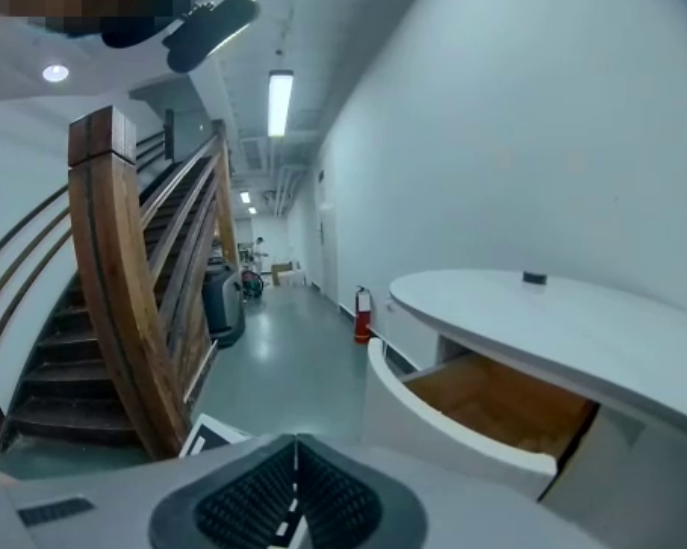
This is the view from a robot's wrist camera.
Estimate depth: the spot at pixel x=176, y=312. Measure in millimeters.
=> 1039
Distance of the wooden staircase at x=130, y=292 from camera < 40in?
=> yes
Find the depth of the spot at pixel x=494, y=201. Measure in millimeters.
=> 810
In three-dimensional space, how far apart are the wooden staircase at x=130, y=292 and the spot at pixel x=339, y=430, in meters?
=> 0.994
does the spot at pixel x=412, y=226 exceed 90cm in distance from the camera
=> yes
